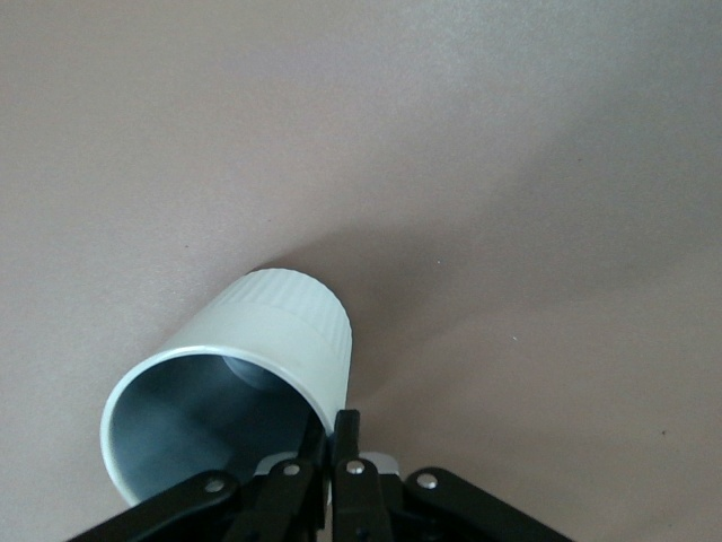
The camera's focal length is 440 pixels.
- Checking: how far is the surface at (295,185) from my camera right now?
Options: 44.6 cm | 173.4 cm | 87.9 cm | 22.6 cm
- 22.6 cm
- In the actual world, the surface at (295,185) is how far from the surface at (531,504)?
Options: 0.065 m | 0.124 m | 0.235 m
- 0.235 m
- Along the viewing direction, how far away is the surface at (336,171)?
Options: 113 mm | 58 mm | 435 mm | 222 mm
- 222 mm
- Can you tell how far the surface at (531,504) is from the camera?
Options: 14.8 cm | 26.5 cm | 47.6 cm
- 26.5 cm
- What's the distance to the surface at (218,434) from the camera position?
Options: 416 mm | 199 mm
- 199 mm
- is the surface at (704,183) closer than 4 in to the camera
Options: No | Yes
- No
